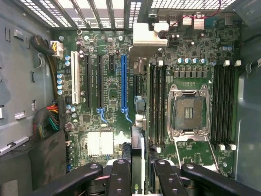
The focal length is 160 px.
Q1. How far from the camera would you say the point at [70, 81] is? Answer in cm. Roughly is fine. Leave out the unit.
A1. 28

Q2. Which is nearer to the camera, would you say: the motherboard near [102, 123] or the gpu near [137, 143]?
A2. gpu

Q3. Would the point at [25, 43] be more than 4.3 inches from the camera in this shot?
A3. yes

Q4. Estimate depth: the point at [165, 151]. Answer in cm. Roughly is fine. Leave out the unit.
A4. 29

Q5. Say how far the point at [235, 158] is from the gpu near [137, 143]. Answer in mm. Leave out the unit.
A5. 257

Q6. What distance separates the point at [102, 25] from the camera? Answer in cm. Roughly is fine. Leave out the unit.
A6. 25

